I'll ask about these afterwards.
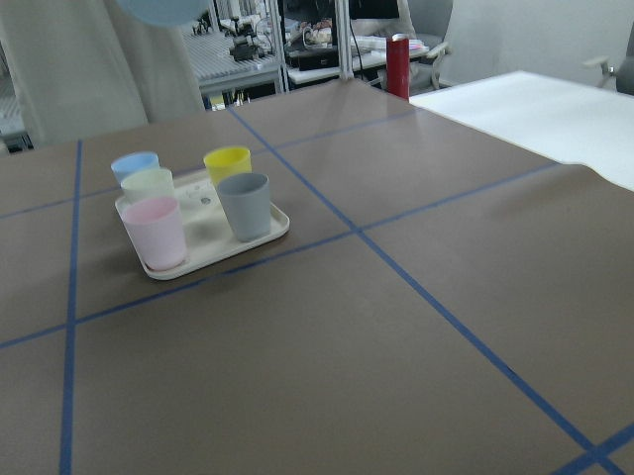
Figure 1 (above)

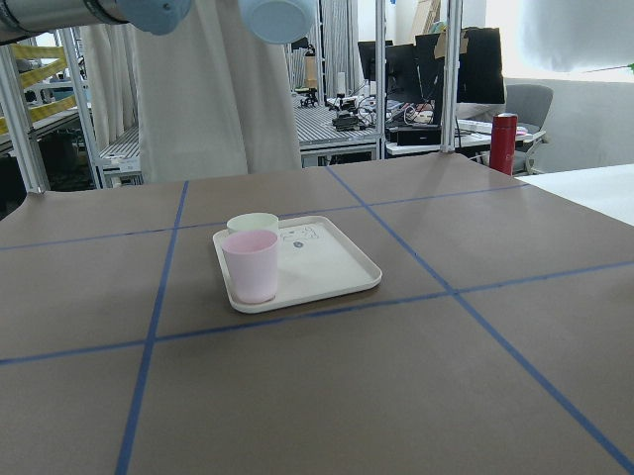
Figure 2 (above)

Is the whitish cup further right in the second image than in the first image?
yes
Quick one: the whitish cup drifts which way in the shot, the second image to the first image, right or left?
left
